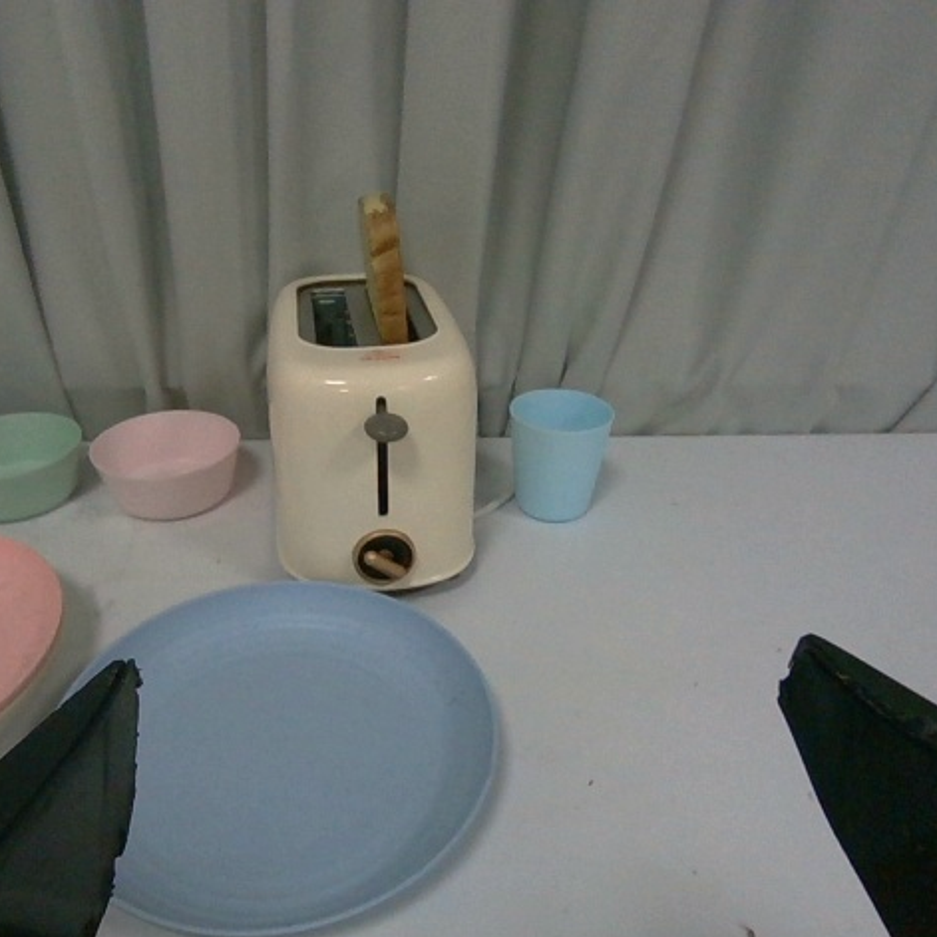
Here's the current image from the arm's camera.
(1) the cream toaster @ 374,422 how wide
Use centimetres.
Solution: 12.7 centimetres
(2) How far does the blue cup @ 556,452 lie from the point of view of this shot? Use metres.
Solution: 0.582 metres
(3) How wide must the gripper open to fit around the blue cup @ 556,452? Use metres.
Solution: 0.066 metres
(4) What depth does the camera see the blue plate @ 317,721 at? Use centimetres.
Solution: 43.6 centimetres
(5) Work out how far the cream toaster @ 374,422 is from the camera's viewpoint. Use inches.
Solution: 17.9 inches
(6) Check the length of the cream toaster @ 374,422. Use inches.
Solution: 7.2 inches
